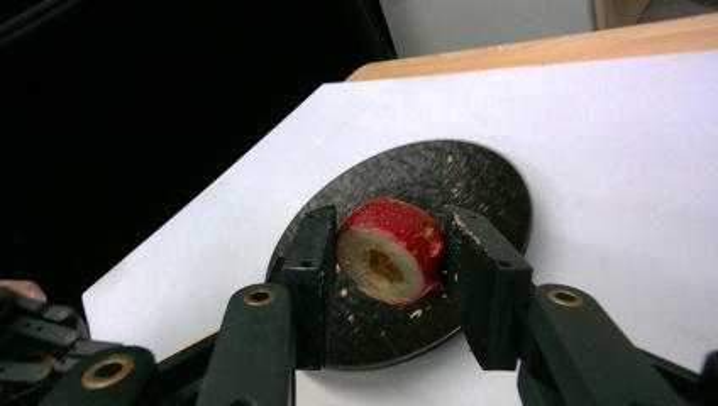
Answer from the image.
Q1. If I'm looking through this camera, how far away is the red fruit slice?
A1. 94 millimetres

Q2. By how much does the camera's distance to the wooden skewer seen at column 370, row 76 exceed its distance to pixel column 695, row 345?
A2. wooden skewer not visible

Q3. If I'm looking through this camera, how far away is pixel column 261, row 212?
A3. 443 millimetres

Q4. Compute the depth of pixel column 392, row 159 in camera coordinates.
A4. 340 millimetres

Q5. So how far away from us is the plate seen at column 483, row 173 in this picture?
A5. 269 millimetres

